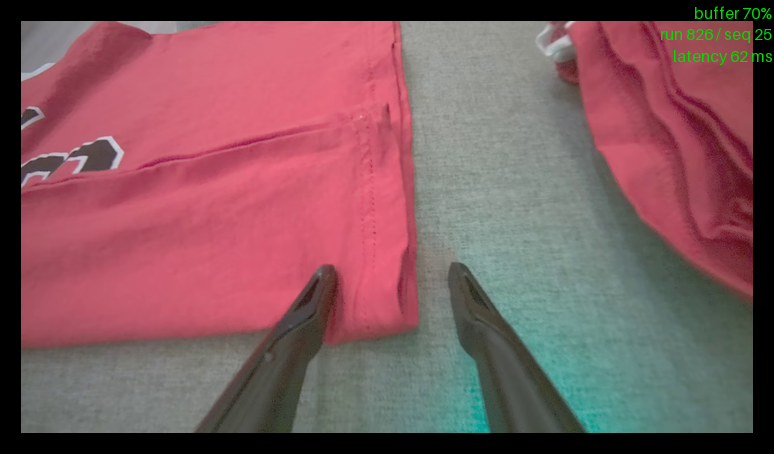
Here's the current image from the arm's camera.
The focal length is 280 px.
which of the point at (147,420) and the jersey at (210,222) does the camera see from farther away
jersey at (210,222)
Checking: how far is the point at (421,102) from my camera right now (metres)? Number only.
0.138
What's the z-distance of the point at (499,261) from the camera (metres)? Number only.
0.101
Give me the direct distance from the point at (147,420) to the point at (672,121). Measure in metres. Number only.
0.195
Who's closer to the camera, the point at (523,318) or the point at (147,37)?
point at (523,318)
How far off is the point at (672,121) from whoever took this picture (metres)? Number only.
0.084
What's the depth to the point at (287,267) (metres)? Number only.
0.105
